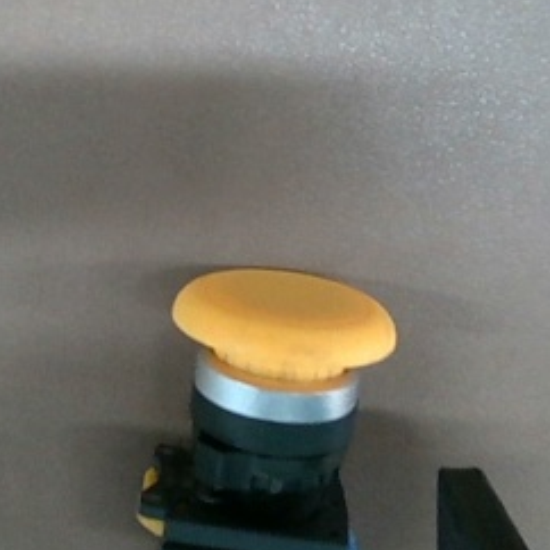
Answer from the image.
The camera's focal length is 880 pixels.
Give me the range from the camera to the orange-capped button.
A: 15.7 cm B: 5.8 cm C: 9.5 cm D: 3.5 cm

A: 15.7 cm

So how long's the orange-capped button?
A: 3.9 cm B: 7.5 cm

A: 3.9 cm

